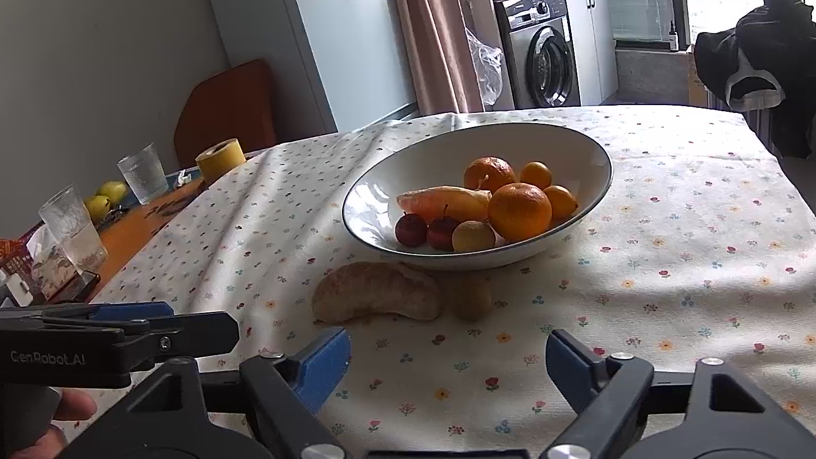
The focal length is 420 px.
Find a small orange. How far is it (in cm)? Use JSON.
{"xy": [520, 212], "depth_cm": 26.1}
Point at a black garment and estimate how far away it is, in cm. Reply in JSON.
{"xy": [779, 39], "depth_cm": 70.9}
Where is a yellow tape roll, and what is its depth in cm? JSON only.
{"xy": [224, 156], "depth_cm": 58.5}
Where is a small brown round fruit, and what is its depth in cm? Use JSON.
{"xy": [411, 230], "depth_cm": 29.9}
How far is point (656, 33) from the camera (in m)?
2.277
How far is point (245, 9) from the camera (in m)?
1.038
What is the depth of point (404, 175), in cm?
37.4
